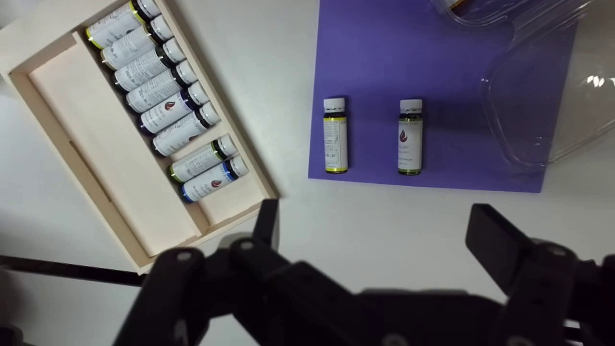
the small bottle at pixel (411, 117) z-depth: 35.8 cm
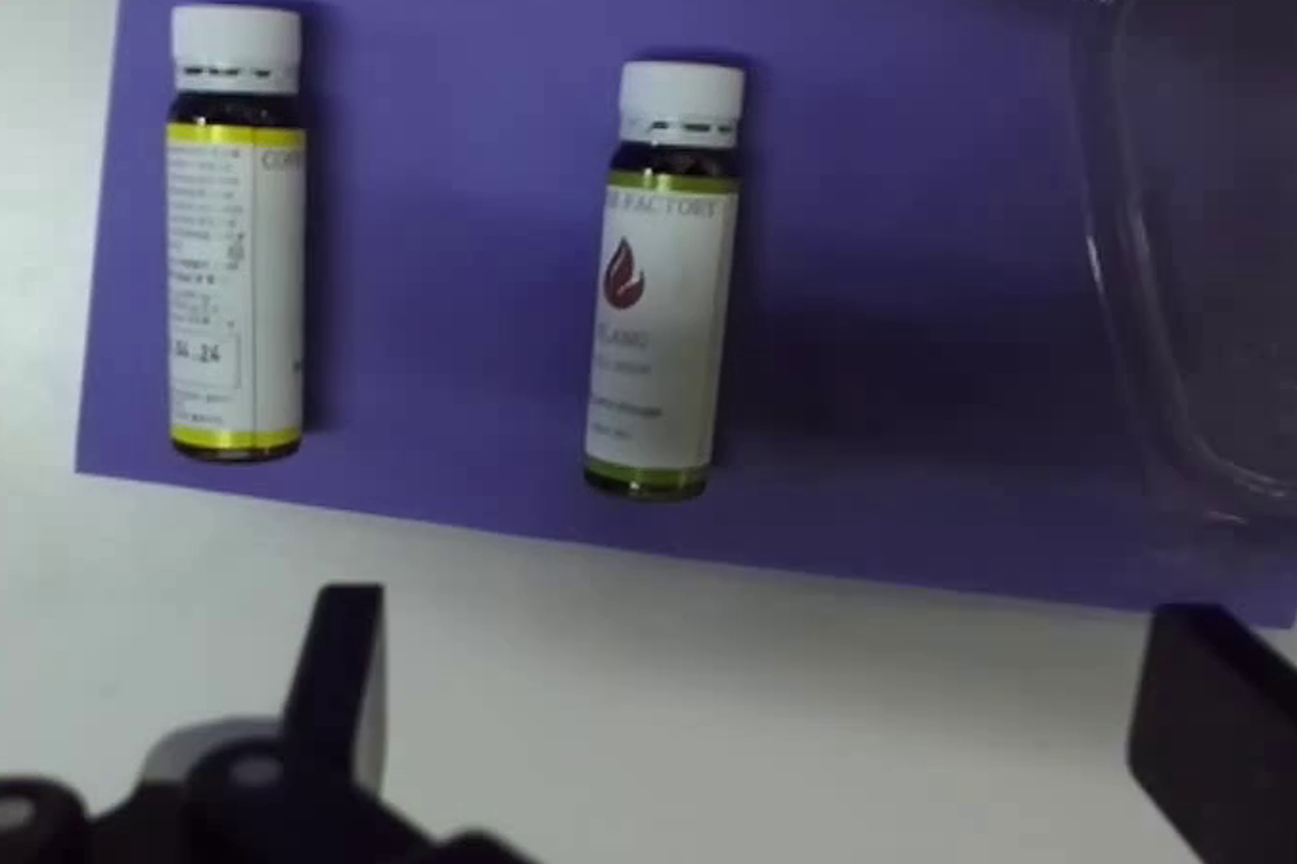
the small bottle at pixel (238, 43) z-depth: 23.7 cm
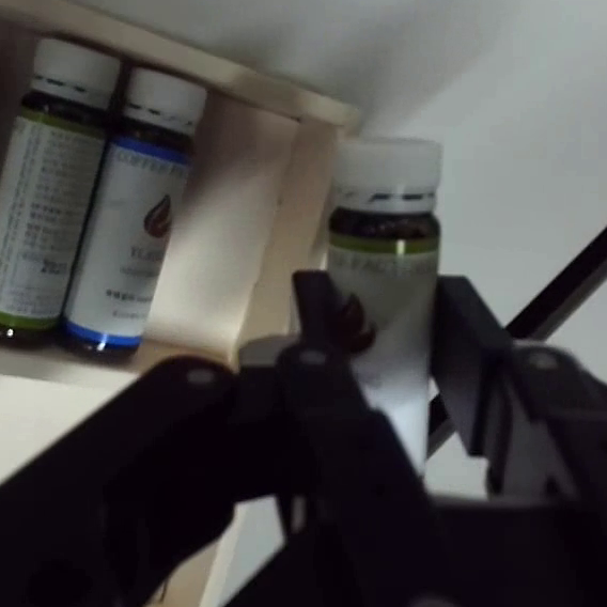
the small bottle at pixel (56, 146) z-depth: 20.0 cm
